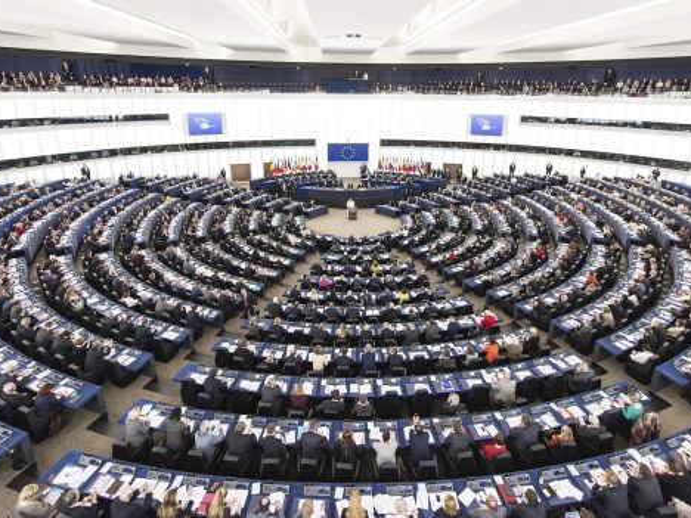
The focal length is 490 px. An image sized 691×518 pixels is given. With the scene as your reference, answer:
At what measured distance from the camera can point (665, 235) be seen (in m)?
22.2

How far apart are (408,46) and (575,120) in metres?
15.2

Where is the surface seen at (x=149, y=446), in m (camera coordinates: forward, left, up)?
(10.26, 3.98, -3.84)

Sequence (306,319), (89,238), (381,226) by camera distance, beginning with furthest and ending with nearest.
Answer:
(381,226), (89,238), (306,319)

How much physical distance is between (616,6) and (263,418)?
64.3 ft

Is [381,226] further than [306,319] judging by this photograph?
Yes

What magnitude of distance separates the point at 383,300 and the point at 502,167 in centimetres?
3240

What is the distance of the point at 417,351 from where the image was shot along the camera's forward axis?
13.4 meters

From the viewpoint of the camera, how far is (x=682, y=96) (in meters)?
33.3

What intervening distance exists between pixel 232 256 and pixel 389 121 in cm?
2878

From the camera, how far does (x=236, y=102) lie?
44.6 metres

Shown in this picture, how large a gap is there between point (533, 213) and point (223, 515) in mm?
26352

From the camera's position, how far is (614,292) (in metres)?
16.6

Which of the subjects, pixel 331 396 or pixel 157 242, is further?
pixel 157 242

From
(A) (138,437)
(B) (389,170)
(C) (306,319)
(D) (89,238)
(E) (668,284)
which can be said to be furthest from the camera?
(B) (389,170)

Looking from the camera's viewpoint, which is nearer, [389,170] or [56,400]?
[56,400]

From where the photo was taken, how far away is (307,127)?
4706 centimetres

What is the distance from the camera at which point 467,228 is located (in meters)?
28.0

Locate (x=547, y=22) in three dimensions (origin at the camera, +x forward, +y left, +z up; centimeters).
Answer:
(2359, -986, 1153)

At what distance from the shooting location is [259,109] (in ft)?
149

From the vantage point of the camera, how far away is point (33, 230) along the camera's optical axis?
23377 mm

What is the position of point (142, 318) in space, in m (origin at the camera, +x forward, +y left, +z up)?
(15.30, 6.16, -1.80)

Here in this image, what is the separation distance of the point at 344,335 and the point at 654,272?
12087 mm
